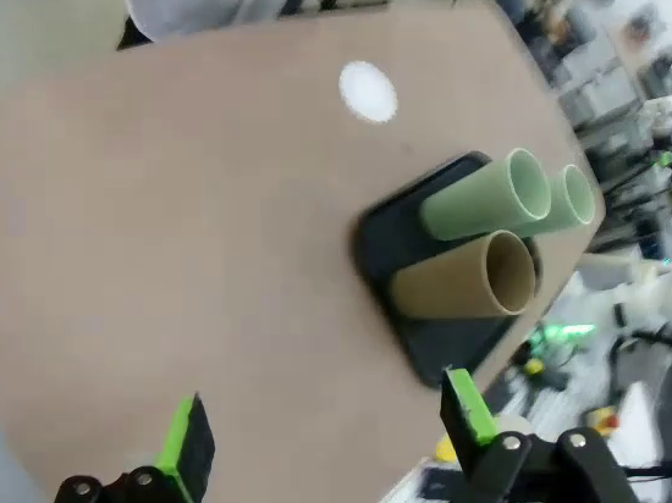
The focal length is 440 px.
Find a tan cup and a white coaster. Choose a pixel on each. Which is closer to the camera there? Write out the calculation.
Tan cup: at (480, 278), depth ≈ 40.5 cm
White coaster: at (367, 89), depth ≈ 57.8 cm
Comparison: 40.5 < 57.8
Answer: tan cup
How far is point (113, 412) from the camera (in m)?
0.342
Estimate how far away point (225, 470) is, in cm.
38.2
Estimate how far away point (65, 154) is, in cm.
36.1
